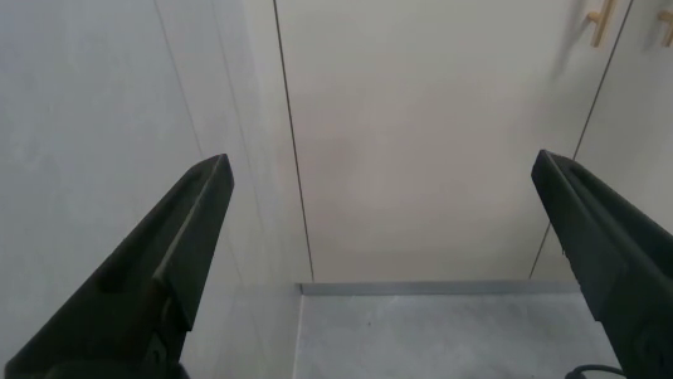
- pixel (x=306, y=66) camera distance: 18.4 in.
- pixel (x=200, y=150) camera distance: 11.7 in.
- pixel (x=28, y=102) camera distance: 6.1 in.
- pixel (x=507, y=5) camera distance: 16.6 in.
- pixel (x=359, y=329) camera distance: 29.5 in.
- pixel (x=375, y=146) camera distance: 21.1 in.
